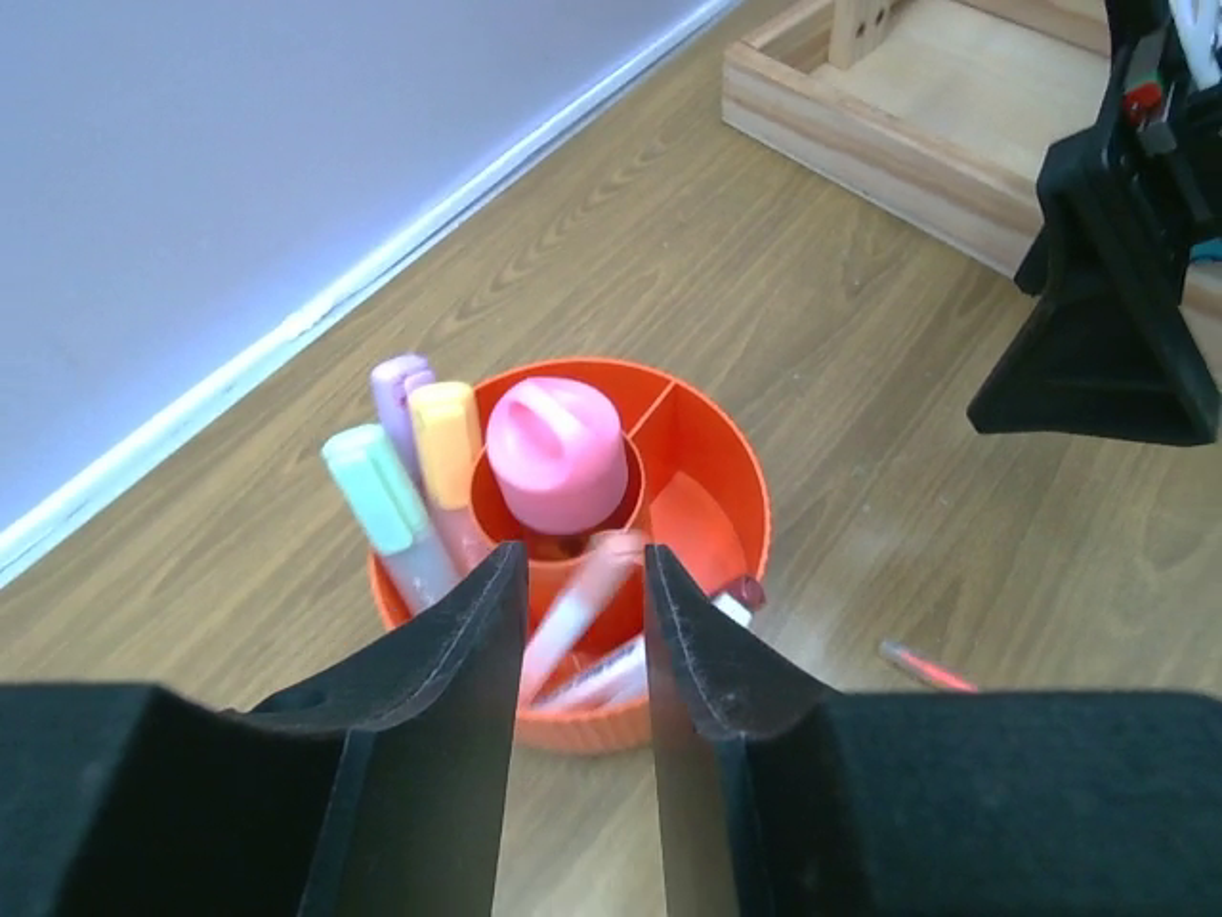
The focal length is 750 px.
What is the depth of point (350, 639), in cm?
36.3
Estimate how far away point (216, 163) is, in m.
0.401
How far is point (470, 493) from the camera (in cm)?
26.0
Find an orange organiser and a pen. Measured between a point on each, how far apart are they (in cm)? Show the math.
Orange organiser: at (697, 491), depth ≈ 35.6 cm
Pen: at (375, 486), depth ≈ 25.8 cm
Difference across the image ≈ 12.2 cm
Depth difference = 35.6 - 25.8 = 9.8 cm
Total distance = √(difference across the image² + depth difference²) = √(12.2² + 9.8²) = 15.6 cm
